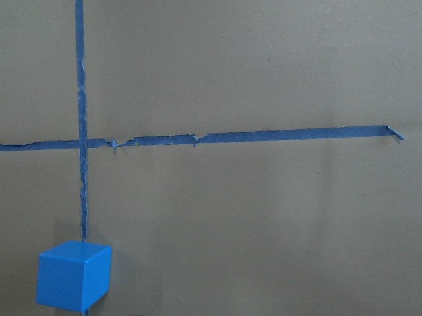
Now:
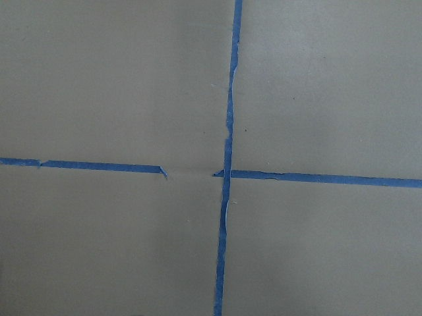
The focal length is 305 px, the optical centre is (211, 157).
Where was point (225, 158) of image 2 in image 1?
out of view
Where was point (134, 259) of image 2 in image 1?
[362, 260]
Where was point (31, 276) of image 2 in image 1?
[207, 294]
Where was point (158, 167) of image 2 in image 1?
[384, 127]
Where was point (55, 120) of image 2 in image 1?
[210, 76]
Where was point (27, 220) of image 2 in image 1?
[189, 219]
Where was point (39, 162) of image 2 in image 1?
[194, 138]
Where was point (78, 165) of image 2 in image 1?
[256, 136]
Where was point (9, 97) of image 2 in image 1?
[134, 50]
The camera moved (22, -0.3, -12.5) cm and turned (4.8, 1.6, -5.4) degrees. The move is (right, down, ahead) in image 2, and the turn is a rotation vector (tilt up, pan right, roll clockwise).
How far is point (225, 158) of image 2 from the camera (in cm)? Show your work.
In image 1: out of view, so can't triangulate
Depth by eye ~ 39.6 cm
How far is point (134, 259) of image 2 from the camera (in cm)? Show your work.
In image 1: (362, 260)
Lens distortion: small
Corrected for the turn = (362, 260) rotated by (-4.8, -1.6, 5.4) degrees = (345, 302)
Shift in x = 345 - 134 = 211 px
Pixels from centre = 345 - 211 = 134 px
Depth = (focal length * move right - pixels from centre * move ahead) / shift = (305 * 22 - 134 * (-12.5)) / 211 = (6710 - (-1675)) / 211 = 8385 / 211 = 39.7 cm
